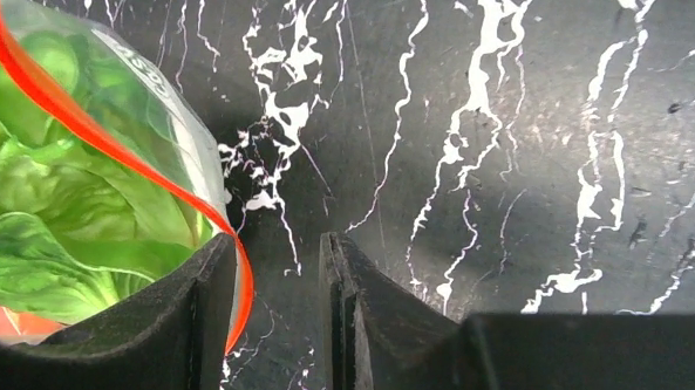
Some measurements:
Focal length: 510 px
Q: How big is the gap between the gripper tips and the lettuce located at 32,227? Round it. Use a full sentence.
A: From the end effector fingertips to the lettuce located at 32,227 it is 3 in.
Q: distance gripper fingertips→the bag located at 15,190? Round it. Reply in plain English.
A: Distance from the fingertips to the bag located at 15,190: 4 in.
